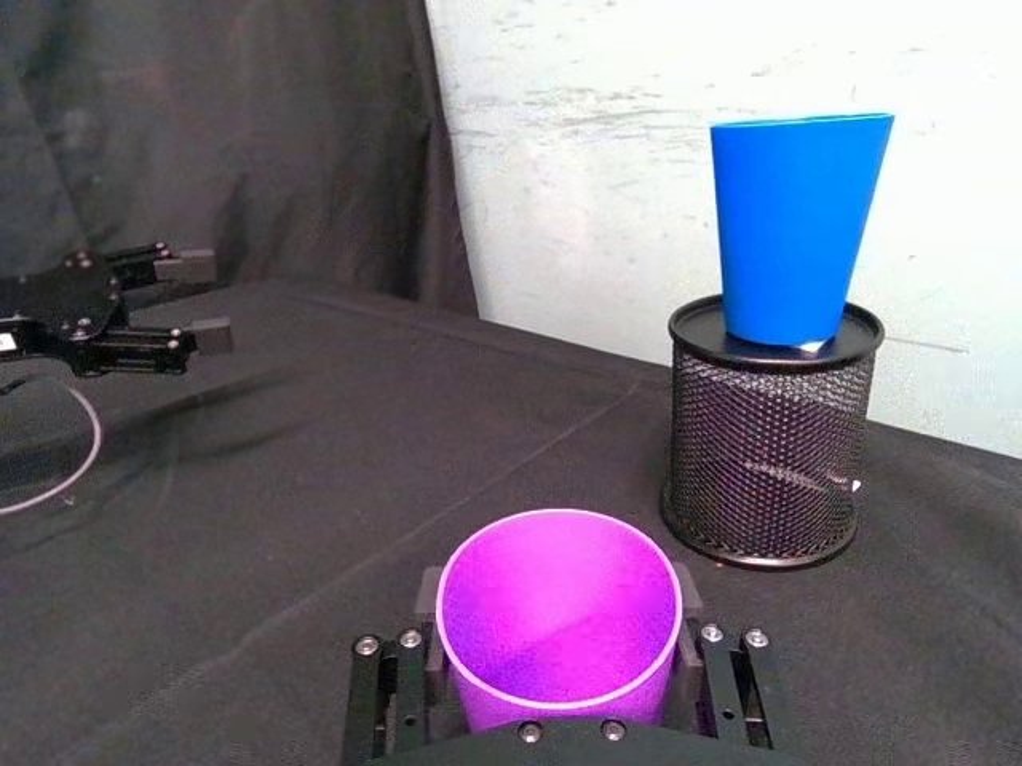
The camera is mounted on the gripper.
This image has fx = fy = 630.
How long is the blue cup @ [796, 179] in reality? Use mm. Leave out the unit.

84

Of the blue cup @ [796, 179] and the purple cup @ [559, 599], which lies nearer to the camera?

purple cup

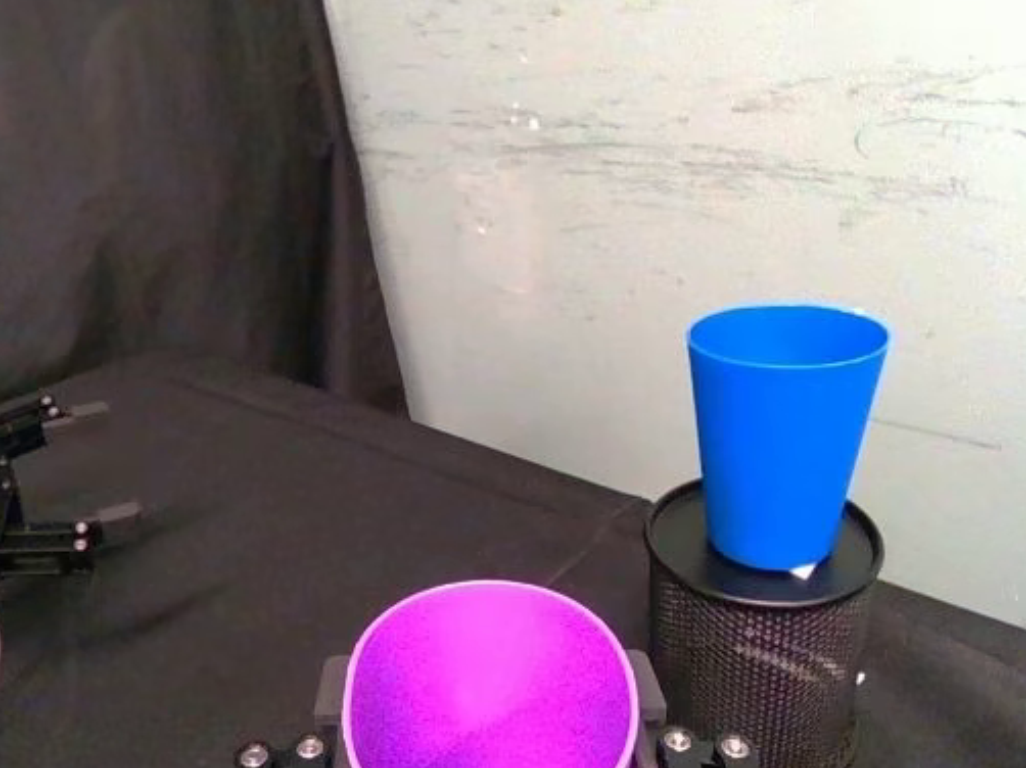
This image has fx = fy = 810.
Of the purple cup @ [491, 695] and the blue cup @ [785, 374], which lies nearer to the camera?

purple cup

